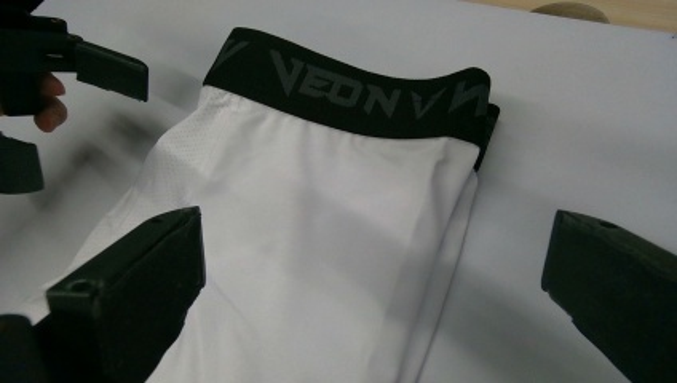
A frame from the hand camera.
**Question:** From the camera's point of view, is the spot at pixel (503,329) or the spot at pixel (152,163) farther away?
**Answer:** The spot at pixel (152,163).

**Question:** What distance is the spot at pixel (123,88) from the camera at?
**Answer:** Approximately 21.6 cm.

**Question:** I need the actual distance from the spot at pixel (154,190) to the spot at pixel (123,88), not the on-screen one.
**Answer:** Approximately 7.2 cm.

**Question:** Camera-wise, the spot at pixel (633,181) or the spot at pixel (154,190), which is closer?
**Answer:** The spot at pixel (633,181).

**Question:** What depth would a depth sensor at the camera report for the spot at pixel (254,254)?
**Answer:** Approximately 17.4 cm.

